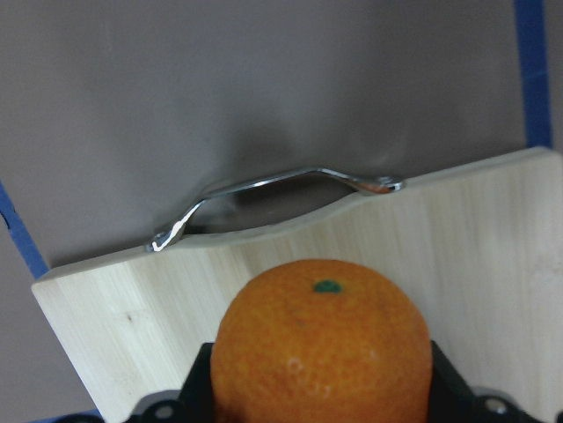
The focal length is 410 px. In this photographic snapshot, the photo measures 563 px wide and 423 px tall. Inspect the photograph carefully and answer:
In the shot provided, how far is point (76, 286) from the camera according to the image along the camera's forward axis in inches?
8.20

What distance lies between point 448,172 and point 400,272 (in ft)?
0.169

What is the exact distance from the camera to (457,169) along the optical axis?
181mm

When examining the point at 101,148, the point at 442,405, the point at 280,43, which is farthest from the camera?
the point at 101,148

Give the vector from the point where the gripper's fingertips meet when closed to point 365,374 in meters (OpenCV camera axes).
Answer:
(0.007, -0.019, -0.063)

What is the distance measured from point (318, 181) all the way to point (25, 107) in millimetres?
140

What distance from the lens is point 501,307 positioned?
19.6cm

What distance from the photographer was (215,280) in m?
0.202

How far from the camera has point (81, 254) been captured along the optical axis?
0.692 feet

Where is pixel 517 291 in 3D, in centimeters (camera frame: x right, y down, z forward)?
(11.0, 3.8, 19.2)

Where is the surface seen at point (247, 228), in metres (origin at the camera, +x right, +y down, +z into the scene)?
(-0.018, 0.009, 0.198)

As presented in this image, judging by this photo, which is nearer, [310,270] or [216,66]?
[310,270]

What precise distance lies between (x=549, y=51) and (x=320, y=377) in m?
0.161

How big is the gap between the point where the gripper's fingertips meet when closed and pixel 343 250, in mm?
53

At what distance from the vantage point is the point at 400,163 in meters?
0.185

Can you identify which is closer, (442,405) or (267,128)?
(442,405)

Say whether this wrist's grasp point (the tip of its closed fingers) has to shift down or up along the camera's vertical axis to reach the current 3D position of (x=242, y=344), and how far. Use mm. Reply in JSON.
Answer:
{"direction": "up", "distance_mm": 23}

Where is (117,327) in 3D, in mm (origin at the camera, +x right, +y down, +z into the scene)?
(-89, 61, 215)

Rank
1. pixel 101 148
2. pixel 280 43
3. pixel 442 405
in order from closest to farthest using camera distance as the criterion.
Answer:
pixel 442 405 < pixel 280 43 < pixel 101 148

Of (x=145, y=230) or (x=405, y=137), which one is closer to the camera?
(x=405, y=137)

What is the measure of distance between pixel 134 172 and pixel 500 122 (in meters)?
0.168

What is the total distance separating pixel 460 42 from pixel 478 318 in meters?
0.128

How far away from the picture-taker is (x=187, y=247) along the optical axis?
0.198m

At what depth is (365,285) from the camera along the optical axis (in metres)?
0.119

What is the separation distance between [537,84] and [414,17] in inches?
2.34

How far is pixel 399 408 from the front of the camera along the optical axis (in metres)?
0.100

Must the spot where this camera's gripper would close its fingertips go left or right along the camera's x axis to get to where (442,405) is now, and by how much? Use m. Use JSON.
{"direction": "right", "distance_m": 0.030}
